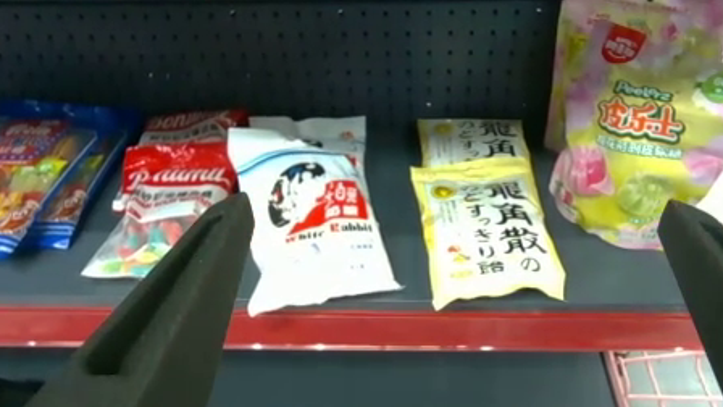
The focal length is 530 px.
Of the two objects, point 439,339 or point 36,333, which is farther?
point 36,333

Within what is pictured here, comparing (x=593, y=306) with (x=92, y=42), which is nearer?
(x=593, y=306)

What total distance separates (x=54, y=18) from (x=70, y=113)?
10.5 cm

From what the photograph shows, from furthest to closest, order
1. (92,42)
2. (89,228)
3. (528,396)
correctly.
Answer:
(528,396), (92,42), (89,228)

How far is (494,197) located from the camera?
0.523m

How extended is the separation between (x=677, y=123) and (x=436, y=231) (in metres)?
0.227

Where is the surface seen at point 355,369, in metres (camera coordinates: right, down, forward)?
(-0.006, 0.253, 0.802)

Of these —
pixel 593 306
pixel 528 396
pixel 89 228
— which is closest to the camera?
pixel 593 306

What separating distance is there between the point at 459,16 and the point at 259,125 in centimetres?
24.7

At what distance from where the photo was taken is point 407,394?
0.769 m

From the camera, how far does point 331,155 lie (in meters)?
0.523

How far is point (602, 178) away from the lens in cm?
48.0

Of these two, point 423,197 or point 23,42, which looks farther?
point 23,42

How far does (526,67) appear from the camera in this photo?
0.588 m

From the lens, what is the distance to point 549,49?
0.571 meters

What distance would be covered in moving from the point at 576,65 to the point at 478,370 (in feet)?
1.596

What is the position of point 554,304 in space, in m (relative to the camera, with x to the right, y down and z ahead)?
(0.171, 0.089, 0.451)

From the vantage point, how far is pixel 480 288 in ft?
1.472

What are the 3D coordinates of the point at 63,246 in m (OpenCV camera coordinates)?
(-0.281, 0.043, 0.543)

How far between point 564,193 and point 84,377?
1.666 feet

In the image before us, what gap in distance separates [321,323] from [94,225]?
268 mm

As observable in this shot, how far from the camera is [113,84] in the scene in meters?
0.659

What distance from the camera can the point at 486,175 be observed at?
0.557m
